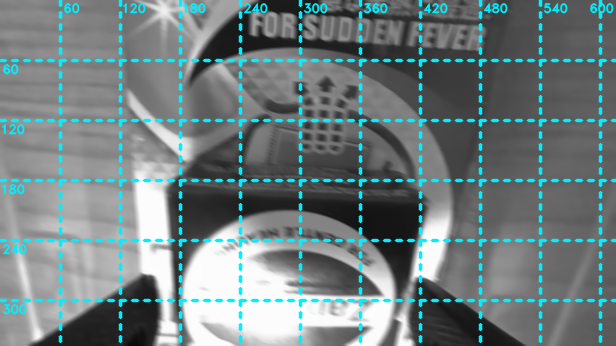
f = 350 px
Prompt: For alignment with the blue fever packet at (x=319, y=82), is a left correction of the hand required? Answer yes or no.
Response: No.

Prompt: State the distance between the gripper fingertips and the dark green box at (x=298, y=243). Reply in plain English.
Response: The straight-line distance between the gripper tips and the dark green box at (x=298, y=243) is 2.2 cm.

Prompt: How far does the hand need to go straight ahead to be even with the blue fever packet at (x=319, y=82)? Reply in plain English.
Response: The remaining forward travel before the fingers are even with the blue fever packet at (x=319, y=82) is 2.8 cm.

